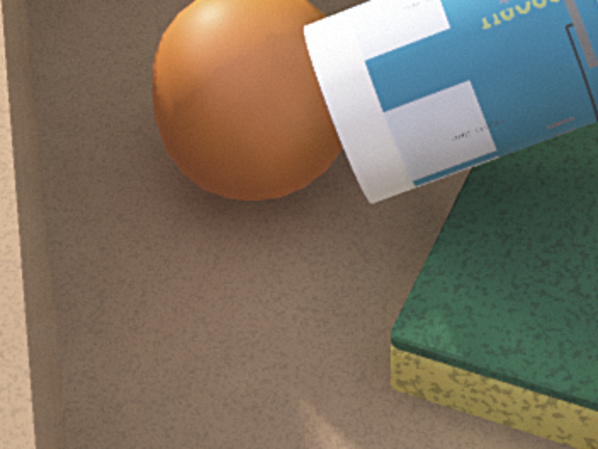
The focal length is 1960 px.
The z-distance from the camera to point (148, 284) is 670 millimeters.
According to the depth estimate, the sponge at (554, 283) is 628 millimeters from the camera.
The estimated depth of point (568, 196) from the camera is 652 millimeters.
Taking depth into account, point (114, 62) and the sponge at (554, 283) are 206 millimeters apart.
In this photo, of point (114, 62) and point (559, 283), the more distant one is point (114, 62).
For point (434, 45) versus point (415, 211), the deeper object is point (415, 211).
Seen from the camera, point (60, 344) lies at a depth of 654 millimeters.
